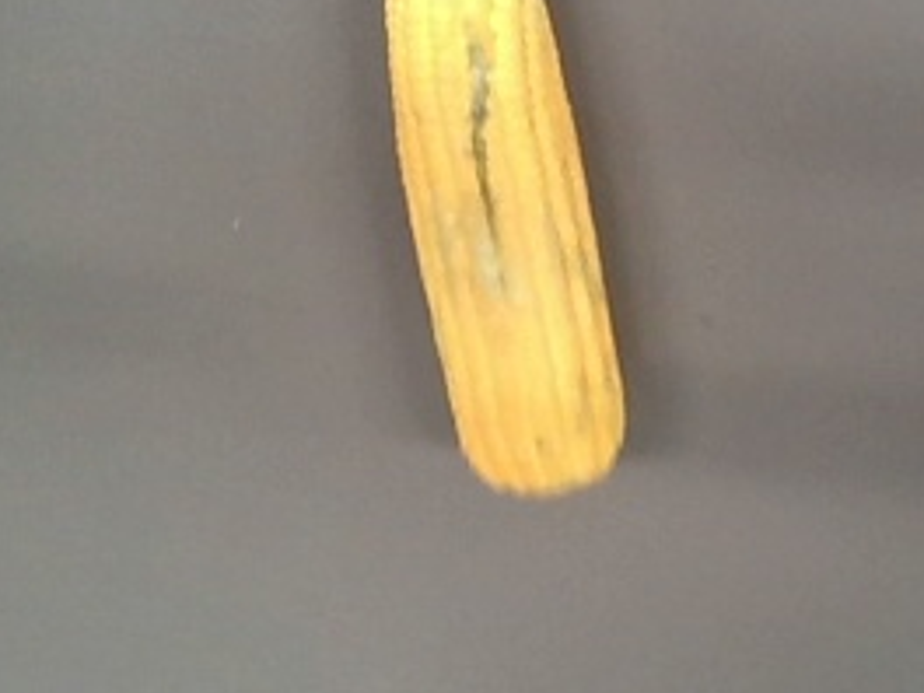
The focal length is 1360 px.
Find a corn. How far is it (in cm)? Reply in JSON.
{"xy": [484, 117], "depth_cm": 33.8}
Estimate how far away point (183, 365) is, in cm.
40.9
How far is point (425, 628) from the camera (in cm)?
44.1
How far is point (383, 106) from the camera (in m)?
0.380
